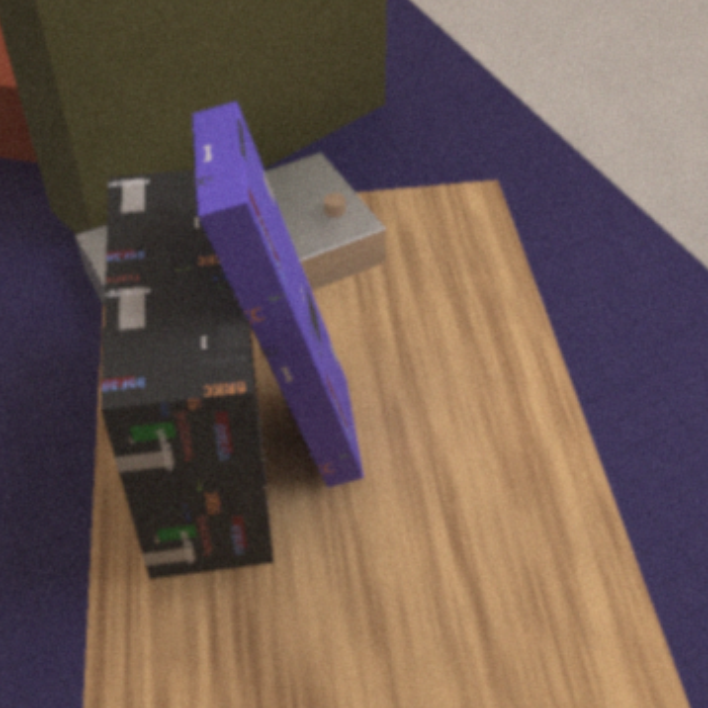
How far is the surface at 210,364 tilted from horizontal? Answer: roughly 0°
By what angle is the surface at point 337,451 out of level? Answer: roughly 90°
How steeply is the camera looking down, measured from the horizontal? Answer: roughly 49°
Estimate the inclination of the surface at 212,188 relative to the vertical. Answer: roughly 77°
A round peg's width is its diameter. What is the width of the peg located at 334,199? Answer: roughly 1cm
